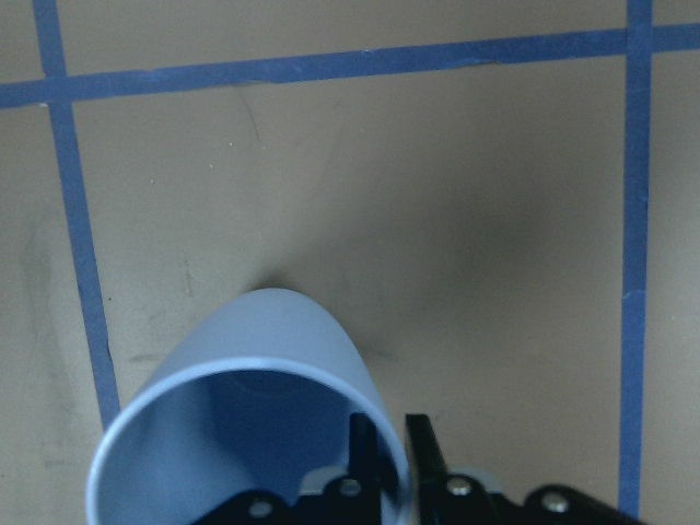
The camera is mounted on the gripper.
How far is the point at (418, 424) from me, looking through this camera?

It's about 5.9 inches away.

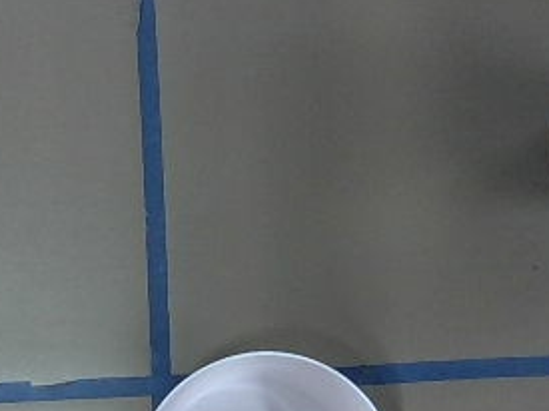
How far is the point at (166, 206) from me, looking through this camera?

It's about 18.0 inches away.

